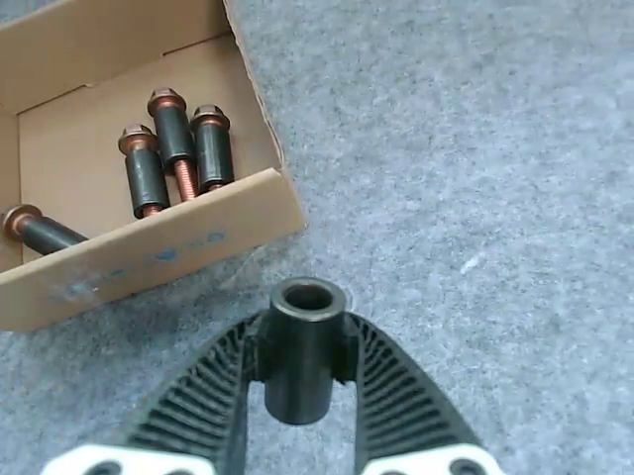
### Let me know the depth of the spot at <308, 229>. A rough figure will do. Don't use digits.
twenty-two centimetres

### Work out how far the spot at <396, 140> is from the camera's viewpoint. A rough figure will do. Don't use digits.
twenty-three centimetres

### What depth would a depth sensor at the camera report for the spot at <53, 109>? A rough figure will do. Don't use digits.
twenty-eight centimetres

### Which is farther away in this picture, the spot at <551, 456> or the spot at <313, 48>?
the spot at <313, 48>

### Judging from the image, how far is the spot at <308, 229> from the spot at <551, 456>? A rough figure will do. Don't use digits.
fourteen centimetres

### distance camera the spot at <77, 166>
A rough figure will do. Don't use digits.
twenty-six centimetres

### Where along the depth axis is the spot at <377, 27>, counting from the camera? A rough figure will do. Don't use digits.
twenty-six centimetres

